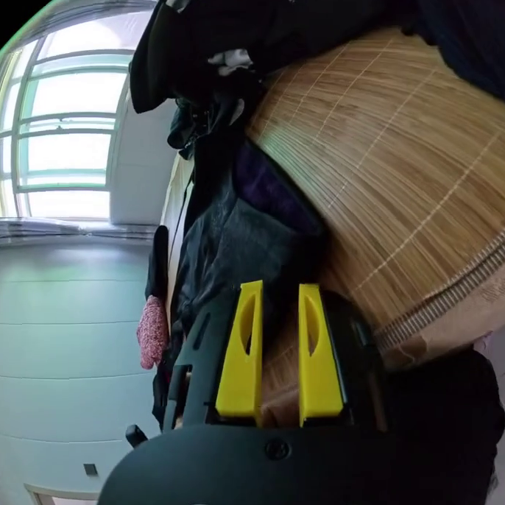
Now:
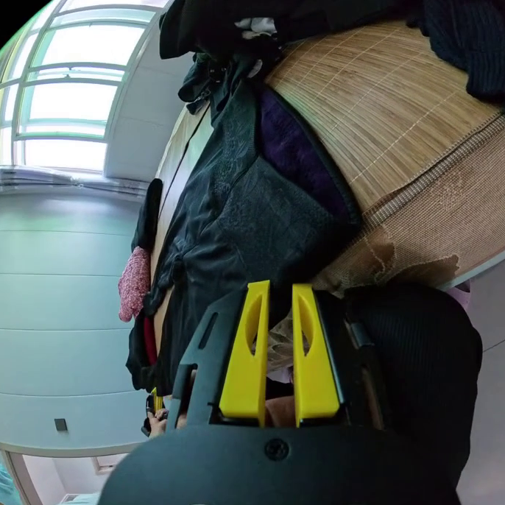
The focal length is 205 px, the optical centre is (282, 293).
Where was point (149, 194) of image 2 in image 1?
[156, 242]
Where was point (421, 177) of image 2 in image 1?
[464, 275]
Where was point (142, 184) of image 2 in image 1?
[149, 228]
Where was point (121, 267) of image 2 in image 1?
[138, 315]
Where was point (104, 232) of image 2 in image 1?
[118, 278]
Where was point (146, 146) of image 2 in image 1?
[148, 190]
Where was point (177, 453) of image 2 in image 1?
on the gripper
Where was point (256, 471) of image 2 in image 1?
on the gripper
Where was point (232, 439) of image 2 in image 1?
on the gripper
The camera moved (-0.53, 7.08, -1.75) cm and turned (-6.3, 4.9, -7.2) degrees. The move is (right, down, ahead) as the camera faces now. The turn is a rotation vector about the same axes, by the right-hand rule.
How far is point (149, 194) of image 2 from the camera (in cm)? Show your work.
Same point in image 1: (156, 242)
Lens distortion: too large to triangulate
Depth ≈ 92.5 cm
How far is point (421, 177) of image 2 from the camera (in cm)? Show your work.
Same point in image 1: (464, 275)
Lens distortion: too large to triangulate
Depth ≈ 10.6 cm
